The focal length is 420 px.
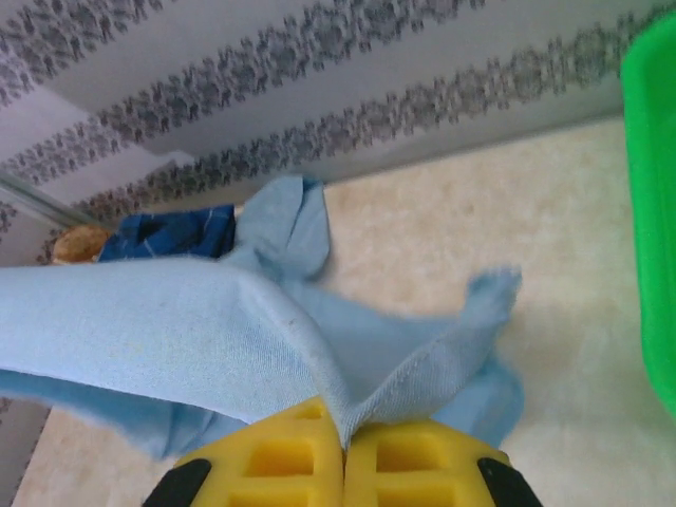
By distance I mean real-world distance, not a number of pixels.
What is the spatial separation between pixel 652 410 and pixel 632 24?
0.350 metres

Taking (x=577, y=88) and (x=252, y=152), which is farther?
(x=252, y=152)

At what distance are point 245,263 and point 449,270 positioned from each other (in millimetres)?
283

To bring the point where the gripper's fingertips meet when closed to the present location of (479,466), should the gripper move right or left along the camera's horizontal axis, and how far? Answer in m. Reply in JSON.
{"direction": "right", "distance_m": 0.020}

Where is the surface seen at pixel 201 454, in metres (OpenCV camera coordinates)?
(-0.022, 0.031, 0.065)

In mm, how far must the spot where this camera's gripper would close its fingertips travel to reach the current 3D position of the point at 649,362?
270

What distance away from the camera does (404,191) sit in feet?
1.833

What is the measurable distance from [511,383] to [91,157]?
709 millimetres

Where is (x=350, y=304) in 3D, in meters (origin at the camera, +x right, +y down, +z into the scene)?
(0.014, 0.057, 0.505)

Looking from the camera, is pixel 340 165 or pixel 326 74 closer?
pixel 326 74

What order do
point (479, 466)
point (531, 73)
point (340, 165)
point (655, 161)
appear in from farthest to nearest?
1. point (340, 165)
2. point (531, 73)
3. point (655, 161)
4. point (479, 466)

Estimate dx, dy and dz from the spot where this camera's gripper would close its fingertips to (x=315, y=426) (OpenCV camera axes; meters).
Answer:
(-0.005, -0.005, -0.019)

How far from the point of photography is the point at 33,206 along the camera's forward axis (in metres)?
0.806

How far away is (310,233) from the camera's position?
23.47 inches

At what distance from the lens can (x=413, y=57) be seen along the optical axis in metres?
0.452

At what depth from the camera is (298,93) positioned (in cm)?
51.6

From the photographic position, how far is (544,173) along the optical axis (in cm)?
46.8

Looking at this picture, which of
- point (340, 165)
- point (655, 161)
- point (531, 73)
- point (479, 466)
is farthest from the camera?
point (340, 165)

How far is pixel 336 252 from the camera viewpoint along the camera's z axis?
56.9 cm

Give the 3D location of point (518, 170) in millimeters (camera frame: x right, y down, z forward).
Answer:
(212, -103, 487)

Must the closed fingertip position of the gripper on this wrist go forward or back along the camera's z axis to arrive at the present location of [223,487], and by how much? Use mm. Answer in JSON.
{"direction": "back", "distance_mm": 36}

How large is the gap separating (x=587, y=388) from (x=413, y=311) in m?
0.182

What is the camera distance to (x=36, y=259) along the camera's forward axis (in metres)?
0.806

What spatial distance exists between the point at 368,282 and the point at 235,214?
30.5 centimetres

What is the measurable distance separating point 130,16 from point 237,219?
1.024 feet

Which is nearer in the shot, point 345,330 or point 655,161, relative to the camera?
point 655,161

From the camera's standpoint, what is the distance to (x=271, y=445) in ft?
0.233
